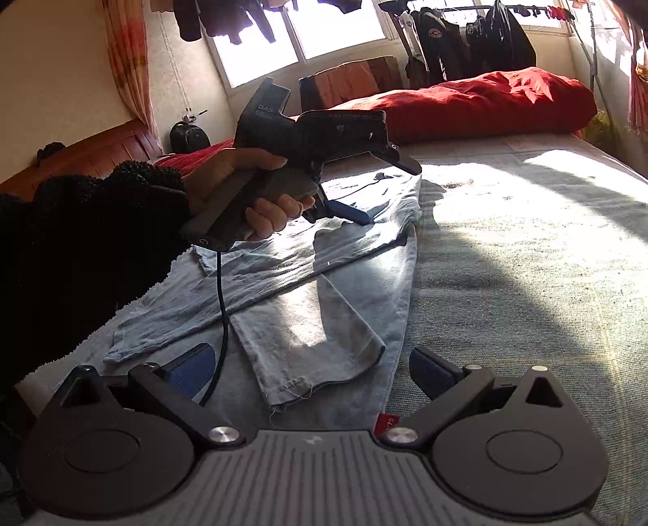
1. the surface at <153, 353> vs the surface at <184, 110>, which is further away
the surface at <184, 110>
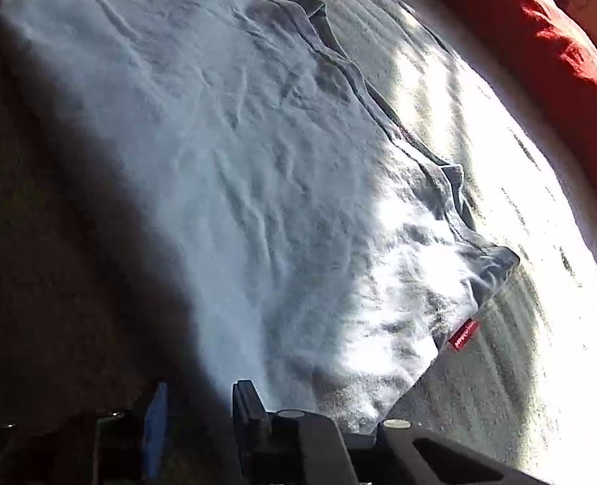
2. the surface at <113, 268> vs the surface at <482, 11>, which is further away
the surface at <482, 11>
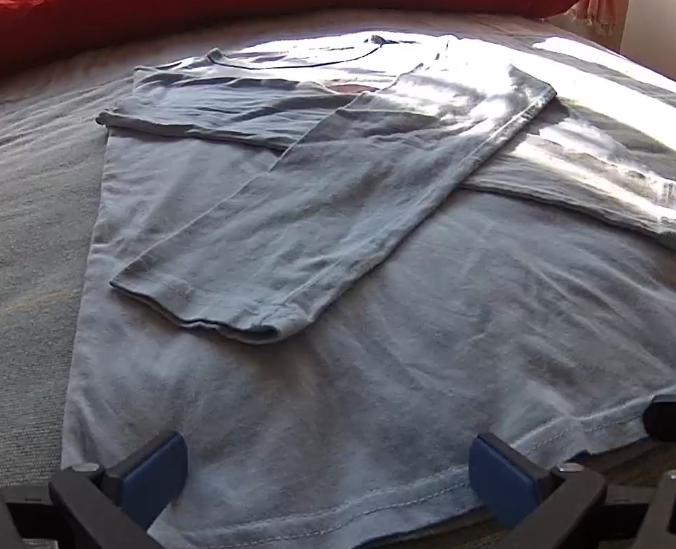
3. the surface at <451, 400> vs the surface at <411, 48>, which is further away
the surface at <411, 48>
